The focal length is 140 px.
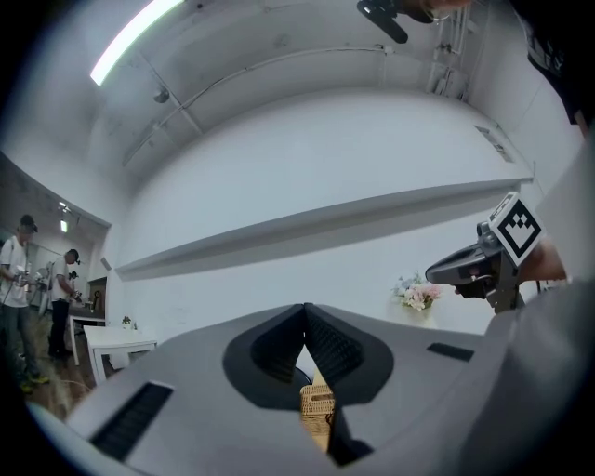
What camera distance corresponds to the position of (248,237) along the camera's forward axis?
32.10 inches

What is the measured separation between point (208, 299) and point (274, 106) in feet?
6.130

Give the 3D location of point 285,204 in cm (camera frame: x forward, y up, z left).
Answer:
(67.1, 15.4, 6.6)

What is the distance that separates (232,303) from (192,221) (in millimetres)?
590

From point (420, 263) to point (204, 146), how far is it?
206.7 cm

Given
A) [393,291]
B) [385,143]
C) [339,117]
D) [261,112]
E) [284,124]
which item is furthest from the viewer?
[261,112]

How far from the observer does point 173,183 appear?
1094mm

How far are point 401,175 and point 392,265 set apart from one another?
465 millimetres

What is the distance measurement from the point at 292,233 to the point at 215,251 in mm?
556

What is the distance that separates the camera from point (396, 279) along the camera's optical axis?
1.950 ft

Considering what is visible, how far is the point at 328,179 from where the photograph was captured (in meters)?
0.672

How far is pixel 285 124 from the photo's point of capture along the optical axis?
966 mm

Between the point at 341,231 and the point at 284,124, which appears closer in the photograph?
the point at 341,231

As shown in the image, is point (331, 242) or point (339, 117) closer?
point (331, 242)

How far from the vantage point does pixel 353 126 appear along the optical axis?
0.796 m

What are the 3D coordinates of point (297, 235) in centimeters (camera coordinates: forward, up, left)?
(78.0, 0.4, 0.8)

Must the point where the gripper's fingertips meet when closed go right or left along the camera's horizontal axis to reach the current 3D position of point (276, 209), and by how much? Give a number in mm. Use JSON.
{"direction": "left", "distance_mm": 120}

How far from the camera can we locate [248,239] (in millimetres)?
837

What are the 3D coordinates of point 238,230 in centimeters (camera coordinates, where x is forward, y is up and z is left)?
(70.1, 3.3, 32.0)

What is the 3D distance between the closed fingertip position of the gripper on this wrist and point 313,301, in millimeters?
604

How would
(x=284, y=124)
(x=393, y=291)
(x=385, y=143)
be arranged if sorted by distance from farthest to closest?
(x=284, y=124), (x=385, y=143), (x=393, y=291)

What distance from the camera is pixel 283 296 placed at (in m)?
0.690

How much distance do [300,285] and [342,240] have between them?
32.0 cm

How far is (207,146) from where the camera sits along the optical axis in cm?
116.7

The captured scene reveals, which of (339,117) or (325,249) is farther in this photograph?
(339,117)

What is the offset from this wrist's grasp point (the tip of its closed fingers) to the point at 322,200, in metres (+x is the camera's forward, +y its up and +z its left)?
(0.527, 0.222, -0.098)

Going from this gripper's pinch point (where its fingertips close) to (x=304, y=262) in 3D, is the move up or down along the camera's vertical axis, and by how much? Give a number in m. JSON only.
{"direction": "down", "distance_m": 0.084}
